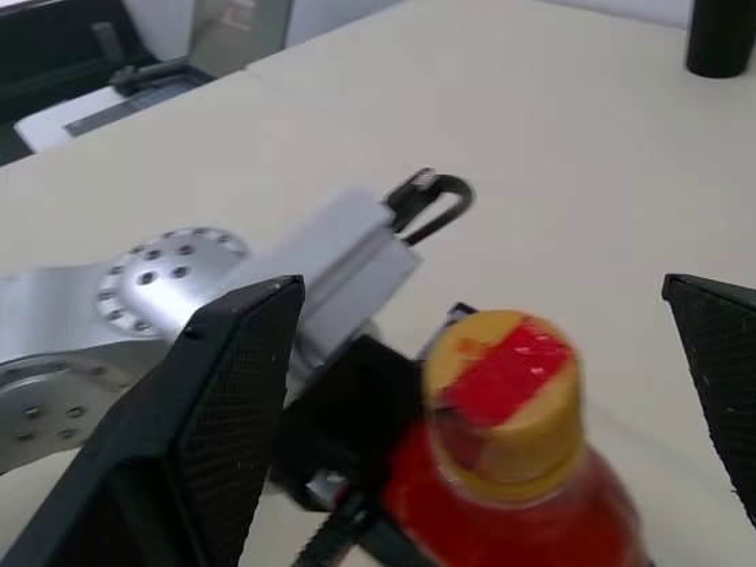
In this image, is the yellow cap narrower than 2 in?
A. Yes
B. No
Answer: A. Yes
What's nearer the camera in this picture, the yellow cap or the laptop?
A. the yellow cap
B. the laptop
Answer: A. the yellow cap
Checking: how far is the bottle from my camera right now?
A. 2.3 in
B. 3.7 in
C. 1.4 in
D. 6.0 in
Answer: B. 3.7 in
